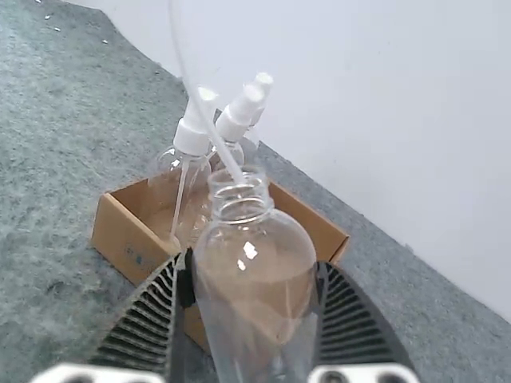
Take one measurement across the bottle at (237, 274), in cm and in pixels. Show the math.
True size ≈ 4.0 cm
Edge pixels: (193, 274), (314, 274)
Size in pixels = 314 − 193 = 121 px
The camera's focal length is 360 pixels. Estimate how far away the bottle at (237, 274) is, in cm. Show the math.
Distance = focal length × true size / size in pixels = 360 × 4.0 / 121 = 11.9 cm
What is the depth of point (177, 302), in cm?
10.4
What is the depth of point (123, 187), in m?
0.269
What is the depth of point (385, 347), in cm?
8.1
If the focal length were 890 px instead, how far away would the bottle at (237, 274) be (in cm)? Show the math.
Distance = focal length × true size / size in pixels = 890 × 4.0 / 121 = 29.4 cm
